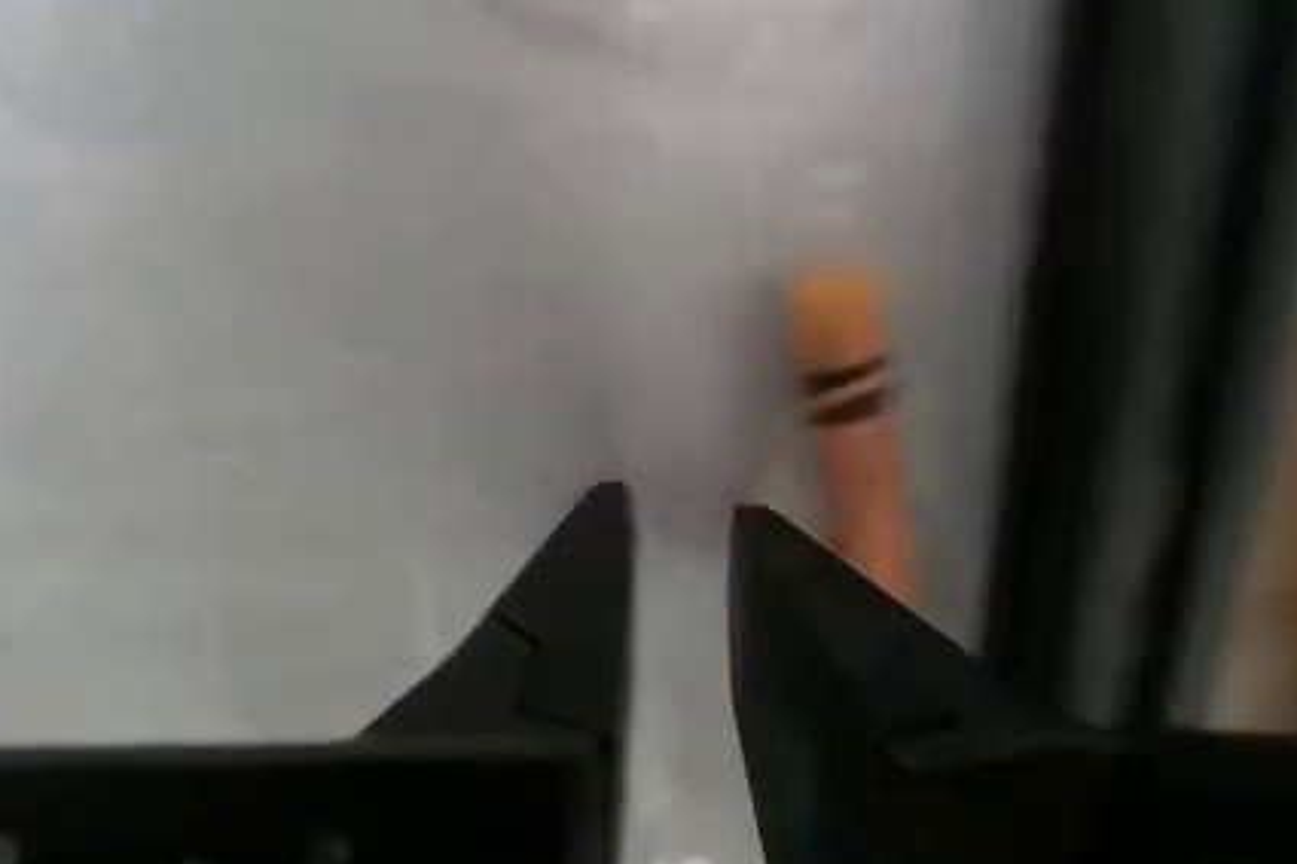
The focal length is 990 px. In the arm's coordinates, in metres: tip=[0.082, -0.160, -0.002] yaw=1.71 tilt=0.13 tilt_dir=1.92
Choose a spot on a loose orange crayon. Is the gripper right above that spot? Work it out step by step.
Loose orange crayon: pixel (849, 422)
Where the gripper would land: (670, 526)
Gap right in the image ≈ 0.019 m
Gap up in the image ≈ 0.013 m
Image right, in the arm's axes = (cos(yaw), sin(yaw)) = (cos(1.71), sin(1.71)) = (-0.139, 0.990)
Image up, in the arm's axes = (-sin(yaw), cos(yaw)) = (-0.990, -0.139)
Move = gap right × image right + gap up × image up = 0.019 × (-0.139, 0.990) + 0.013 × (-0.990, -0.139) = (-0.016, 0.017) m
Goal = tip + move = (0.082, -0.160) + (-0.016, 0.017) = (0.066, -0.143) m
Length of the move = √((-0.016)² + 0.017²) = 0.023 m
Lined up (within 0.02 m)? 0.023 ≥ 0.02, so no
